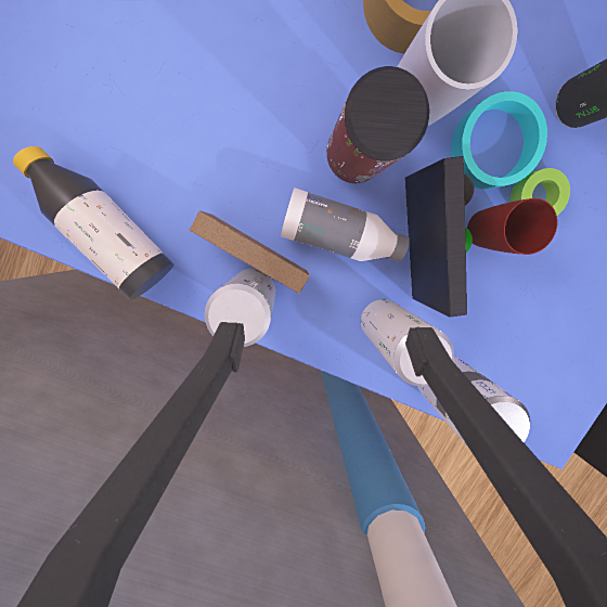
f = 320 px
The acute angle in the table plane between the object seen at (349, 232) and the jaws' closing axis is 16°.
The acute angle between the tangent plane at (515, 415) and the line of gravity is 90°.
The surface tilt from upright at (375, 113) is 90°.
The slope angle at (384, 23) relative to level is 90°.
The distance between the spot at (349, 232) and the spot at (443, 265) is 9.6 cm.
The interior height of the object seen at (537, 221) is 6.6 cm.
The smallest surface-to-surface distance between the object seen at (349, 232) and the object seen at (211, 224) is 1.8 cm.
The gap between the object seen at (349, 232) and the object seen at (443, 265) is 1.1 cm.
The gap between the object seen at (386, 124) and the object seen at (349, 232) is 2.7 cm.
